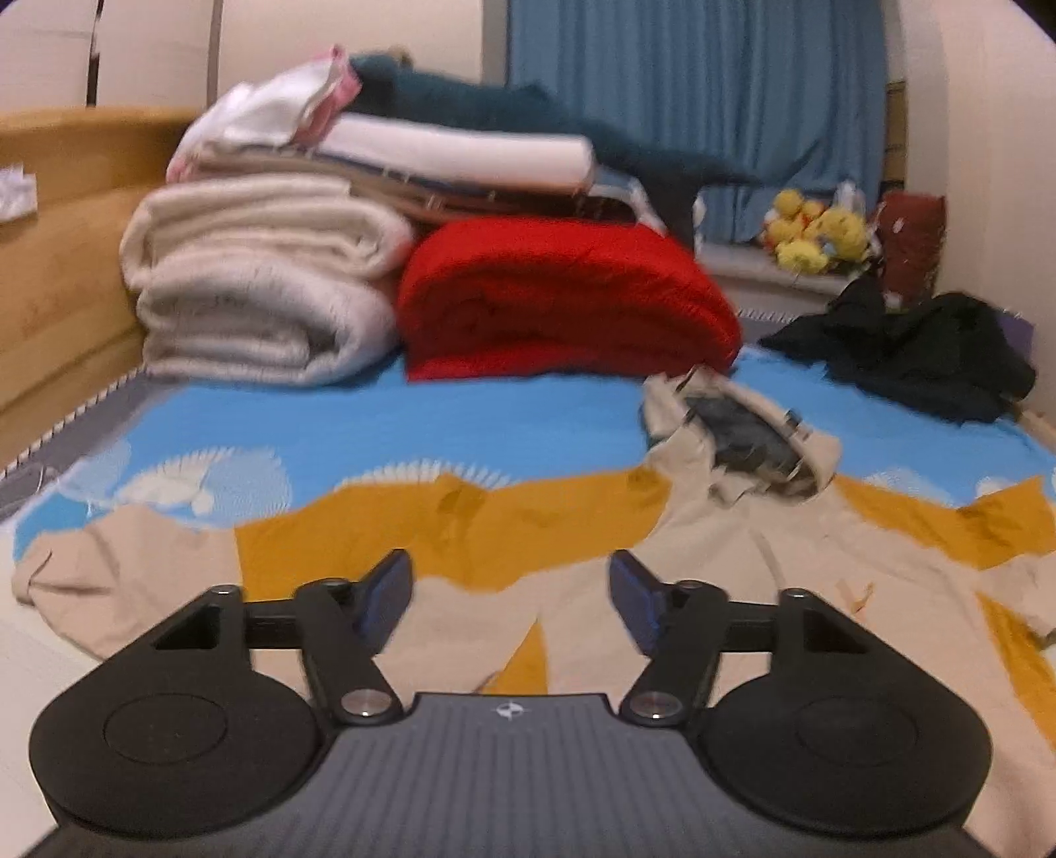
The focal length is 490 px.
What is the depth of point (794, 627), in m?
0.075
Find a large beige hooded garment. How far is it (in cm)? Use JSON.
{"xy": [759, 568], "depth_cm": 39.6}
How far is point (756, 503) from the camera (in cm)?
48.6
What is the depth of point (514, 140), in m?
0.743
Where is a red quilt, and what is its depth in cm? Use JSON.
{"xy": [568, 296], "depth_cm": 72.1}
